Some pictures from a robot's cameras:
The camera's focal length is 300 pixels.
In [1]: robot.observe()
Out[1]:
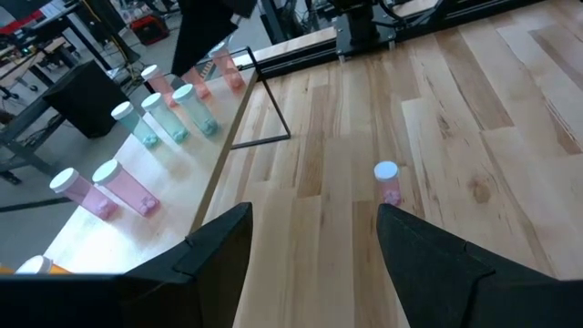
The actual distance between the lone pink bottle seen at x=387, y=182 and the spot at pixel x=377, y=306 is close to 5.3 in.
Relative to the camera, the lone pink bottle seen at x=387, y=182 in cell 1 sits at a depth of 13.5 in.
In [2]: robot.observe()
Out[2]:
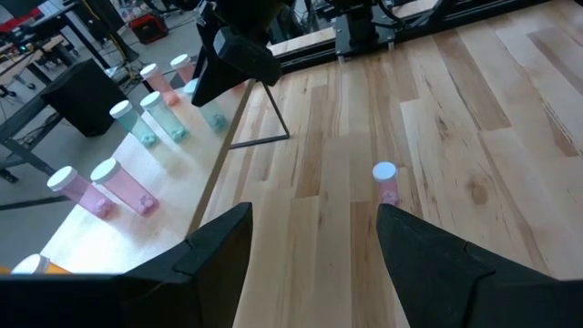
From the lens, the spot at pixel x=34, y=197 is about 101.7 in away.
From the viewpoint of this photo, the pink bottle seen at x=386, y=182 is 13.5 in away.
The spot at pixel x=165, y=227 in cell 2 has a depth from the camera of 11.2 in.
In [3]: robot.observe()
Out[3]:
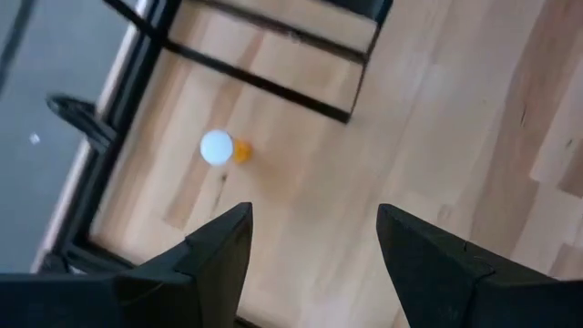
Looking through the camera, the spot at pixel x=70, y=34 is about 47.3 in away.
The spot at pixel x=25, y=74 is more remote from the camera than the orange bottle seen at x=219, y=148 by 39.2 in.
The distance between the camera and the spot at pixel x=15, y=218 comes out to 47.8 in.
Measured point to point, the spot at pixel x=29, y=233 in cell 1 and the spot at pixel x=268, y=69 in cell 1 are 102.6 in apart.
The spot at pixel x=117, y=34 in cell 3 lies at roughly 46.5 in from the camera.
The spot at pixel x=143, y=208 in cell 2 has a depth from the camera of 11.9 in.
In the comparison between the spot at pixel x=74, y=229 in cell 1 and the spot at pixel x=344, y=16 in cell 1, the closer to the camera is the spot at pixel x=74, y=229 in cell 1.
